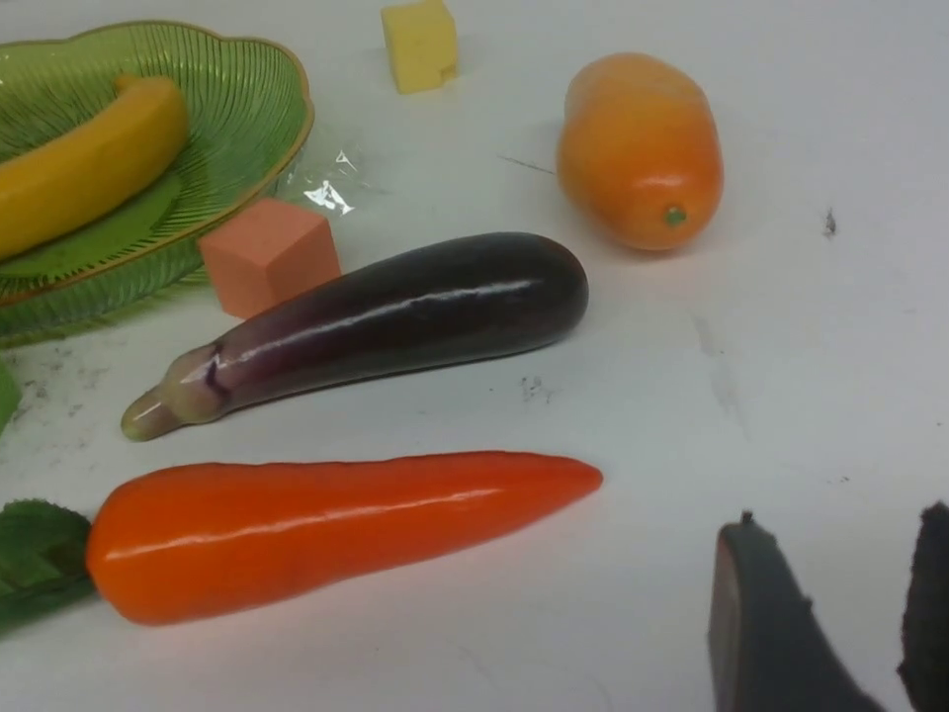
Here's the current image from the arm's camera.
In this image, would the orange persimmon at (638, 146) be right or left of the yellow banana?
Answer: right
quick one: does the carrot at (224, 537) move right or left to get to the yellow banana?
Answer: left
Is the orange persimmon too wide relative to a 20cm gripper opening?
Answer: no
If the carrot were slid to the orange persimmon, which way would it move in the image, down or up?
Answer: up
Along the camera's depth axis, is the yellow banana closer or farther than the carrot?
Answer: farther
